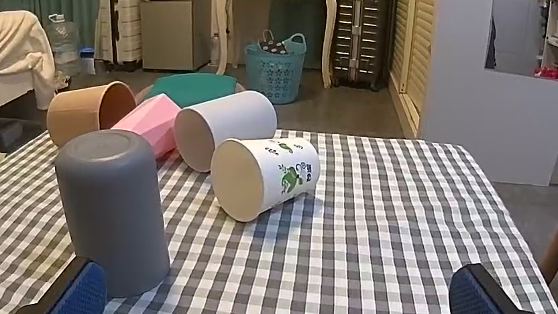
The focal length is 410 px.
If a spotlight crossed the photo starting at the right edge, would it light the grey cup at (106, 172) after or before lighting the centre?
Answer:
after
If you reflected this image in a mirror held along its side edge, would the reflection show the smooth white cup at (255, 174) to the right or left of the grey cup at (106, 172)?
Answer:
left
